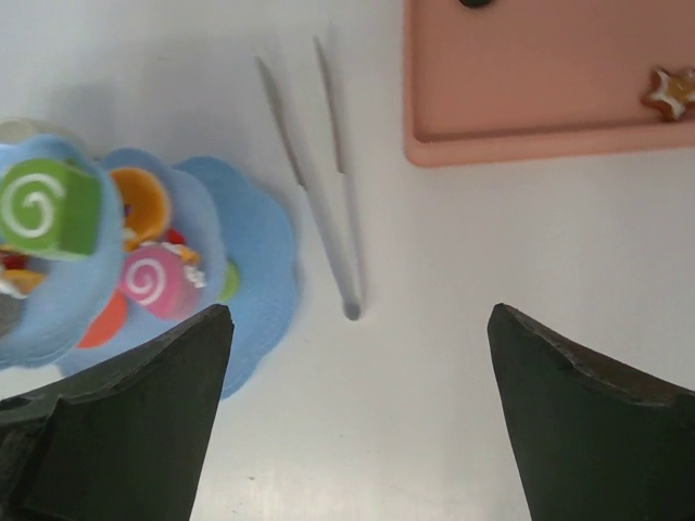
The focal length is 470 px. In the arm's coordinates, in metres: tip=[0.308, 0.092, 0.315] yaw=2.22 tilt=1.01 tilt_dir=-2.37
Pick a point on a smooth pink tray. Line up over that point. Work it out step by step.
Smooth pink tray: at (526, 75)
Spot straight below the gripper: (422, 310)
Error right in the picture ≈ 0.102 m
Error up in the picture ≈ 0.224 m
Picture right, in the arm's axes = (cos(yaw), sin(yaw)) = (cos(2.22), sin(2.22)) = (-0.605, 0.797)
Picture up, in the arm's axes = (-sin(yaw), cos(yaw)) = (-0.797, -0.605)
Move = error right × picture right + error up × picture up = 0.102 × (-0.605, 0.797) + 0.224 × (-0.797, -0.605) = (-0.240, -0.054) m
Goal = tip + move = (0.308, 0.092) + (-0.240, -0.054) = (0.068, 0.038) m
Distance to move = √((-0.240)² + (-0.054)²) = 0.246 m
Lined up to begin with (within 0.02 m)? 0.246 ≥ 0.02, so no
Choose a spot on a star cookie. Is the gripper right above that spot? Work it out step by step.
Star cookie: at (673, 97)
Spot straight below the gripper: (422, 310)
Error right in the picture ≈ 0.223 m
Error up in the picture ≈ 0.185 m
Picture right, in the arm's axes = (cos(yaw), sin(yaw)) = (cos(2.22), sin(2.22)) = (-0.605, 0.797)
Picture up, in the arm's axes = (-sin(yaw), cos(yaw)) = (-0.797, -0.605)
Move = error right × picture right + error up × picture up = 0.223 × (-0.605, 0.797) + 0.185 × (-0.797, -0.605) = (-0.282, 0.066) m
Goal = tip + move = (0.308, 0.092) + (-0.282, 0.066) = (0.026, 0.158) m
Distance to move = √((-0.282)² + 0.066²) = 0.290 m
Lined up (within 0.02 m)? 0.290 ≥ 0.02, so no
